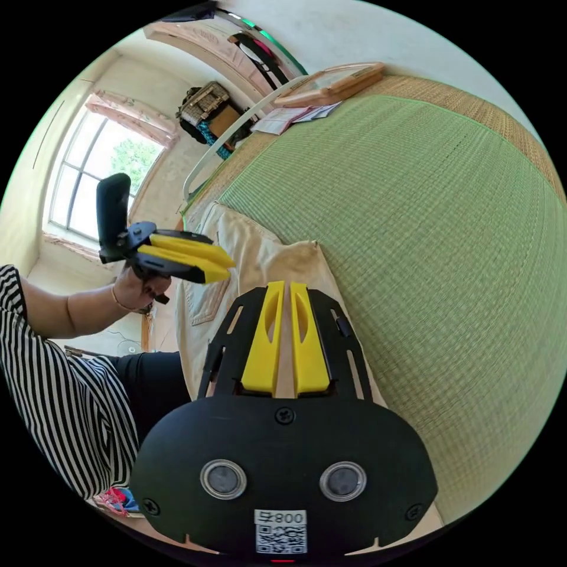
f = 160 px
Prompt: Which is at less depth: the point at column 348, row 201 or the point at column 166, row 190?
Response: the point at column 348, row 201

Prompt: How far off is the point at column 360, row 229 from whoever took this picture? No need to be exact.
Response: 19 centimetres

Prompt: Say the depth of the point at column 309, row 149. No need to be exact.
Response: 29 centimetres

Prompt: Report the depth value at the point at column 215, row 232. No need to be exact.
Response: 31 centimetres

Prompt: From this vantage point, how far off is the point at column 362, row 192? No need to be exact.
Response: 19 centimetres

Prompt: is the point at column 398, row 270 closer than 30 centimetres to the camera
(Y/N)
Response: Y

